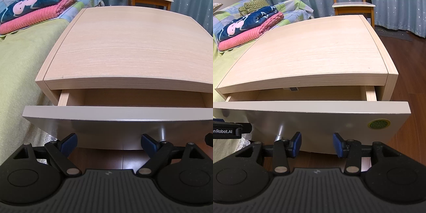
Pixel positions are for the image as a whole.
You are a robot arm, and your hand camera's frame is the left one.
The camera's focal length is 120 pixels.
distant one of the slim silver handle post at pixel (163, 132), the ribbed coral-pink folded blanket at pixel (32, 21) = The ribbed coral-pink folded blanket.
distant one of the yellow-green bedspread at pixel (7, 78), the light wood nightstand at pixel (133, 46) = The yellow-green bedspread.
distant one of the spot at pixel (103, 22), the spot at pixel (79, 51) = The spot at pixel (103, 22).
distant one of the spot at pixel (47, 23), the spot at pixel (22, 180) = The spot at pixel (47, 23).
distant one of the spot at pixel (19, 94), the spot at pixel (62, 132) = The spot at pixel (19, 94).
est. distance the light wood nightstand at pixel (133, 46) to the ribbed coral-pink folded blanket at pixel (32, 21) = 65.3 cm.
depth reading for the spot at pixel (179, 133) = 13.3 cm.
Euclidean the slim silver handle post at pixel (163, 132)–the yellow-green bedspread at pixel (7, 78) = 42.8 cm.
